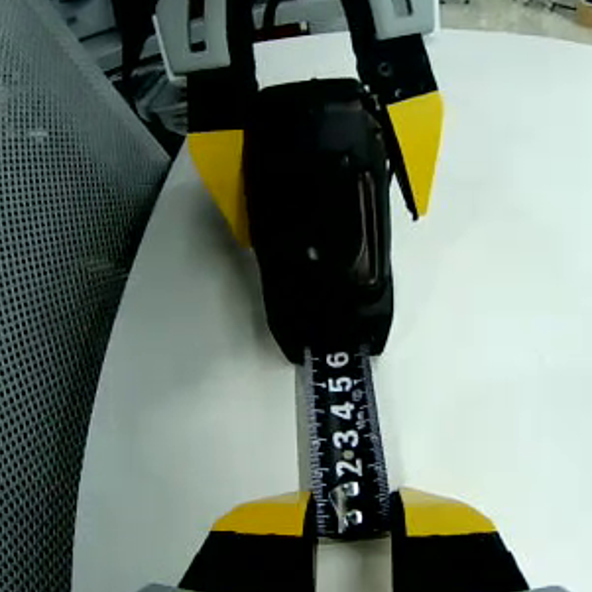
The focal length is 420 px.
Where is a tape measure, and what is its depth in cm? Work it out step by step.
Pixel: (347, 445)
Edges: (308, 448), (381, 440)
Apparent size = √((381 − 308)² + (448 − 440)²) = 73 px
Real size ≈ 2.3 cm
Distance from the camera = focal length × real size / apparent size = 420 × 2.3 / 73 = 13.2 cm
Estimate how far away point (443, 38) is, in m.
0.405
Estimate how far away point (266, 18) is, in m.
0.785
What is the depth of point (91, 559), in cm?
11.0
